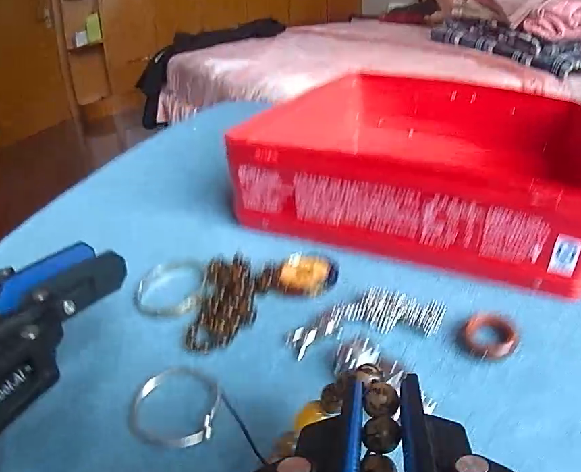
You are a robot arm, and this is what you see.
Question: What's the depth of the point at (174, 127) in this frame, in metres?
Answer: About 0.557 metres.

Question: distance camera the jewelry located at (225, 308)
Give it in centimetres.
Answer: 22.2 centimetres.

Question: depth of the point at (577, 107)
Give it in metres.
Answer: Estimated at 0.308 metres.

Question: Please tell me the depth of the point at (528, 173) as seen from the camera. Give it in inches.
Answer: It's 13.3 inches away.

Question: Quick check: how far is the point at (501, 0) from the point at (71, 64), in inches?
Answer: Somewhere around 121.0 inches.

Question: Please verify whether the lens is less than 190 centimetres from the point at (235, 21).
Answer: No

